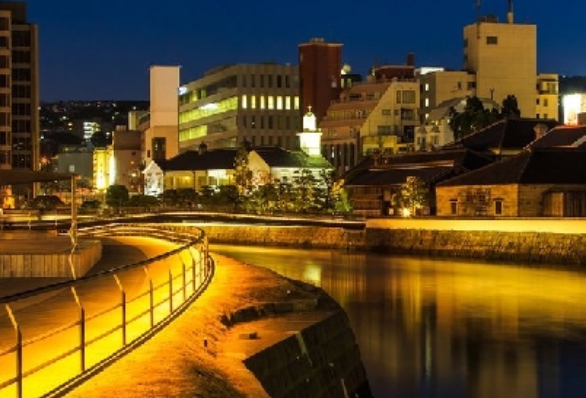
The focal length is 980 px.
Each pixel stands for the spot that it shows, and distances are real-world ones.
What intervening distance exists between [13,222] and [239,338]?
62.7 metres

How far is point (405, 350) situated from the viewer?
1176 inches

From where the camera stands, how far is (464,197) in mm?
78082

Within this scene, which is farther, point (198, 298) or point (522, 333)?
point (522, 333)

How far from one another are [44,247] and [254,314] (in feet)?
53.5

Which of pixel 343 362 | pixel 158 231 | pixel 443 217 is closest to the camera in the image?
pixel 343 362

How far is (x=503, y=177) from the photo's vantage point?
243 feet

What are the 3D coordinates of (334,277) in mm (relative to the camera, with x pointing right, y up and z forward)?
(2249, -4282, 52920)

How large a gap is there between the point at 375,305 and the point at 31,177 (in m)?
15.0

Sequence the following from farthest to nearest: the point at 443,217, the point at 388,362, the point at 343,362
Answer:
the point at 443,217
the point at 388,362
the point at 343,362

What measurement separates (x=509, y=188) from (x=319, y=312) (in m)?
53.1

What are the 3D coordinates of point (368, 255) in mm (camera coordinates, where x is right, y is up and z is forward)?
(5456, -4153, 71093)

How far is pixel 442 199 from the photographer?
80165 millimetres

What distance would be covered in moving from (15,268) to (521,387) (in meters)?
15.7

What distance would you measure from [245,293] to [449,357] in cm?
741

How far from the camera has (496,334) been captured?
33.2 meters

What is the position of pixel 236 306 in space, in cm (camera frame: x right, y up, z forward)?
(-126, -242, 2180)

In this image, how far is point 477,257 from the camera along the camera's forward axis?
219 ft

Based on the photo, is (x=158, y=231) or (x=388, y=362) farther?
(x=158, y=231)

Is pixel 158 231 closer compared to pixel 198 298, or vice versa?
pixel 198 298

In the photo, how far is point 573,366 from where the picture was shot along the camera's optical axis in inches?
1082

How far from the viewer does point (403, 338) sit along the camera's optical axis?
3212 centimetres

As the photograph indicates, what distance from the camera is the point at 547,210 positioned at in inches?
2832
